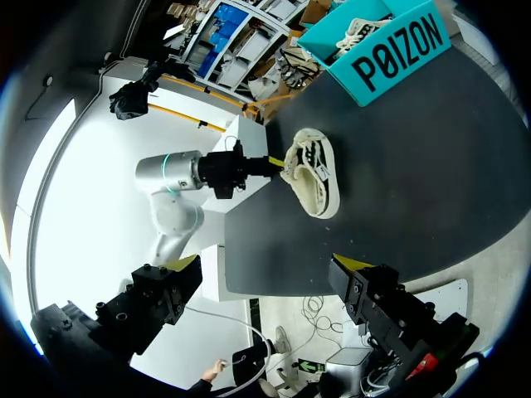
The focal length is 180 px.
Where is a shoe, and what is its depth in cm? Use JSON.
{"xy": [309, 170], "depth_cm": 37.5}
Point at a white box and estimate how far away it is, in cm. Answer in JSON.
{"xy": [250, 53], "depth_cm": 158.4}
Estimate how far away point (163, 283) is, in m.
0.06
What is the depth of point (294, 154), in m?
0.39
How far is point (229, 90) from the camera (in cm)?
212.1
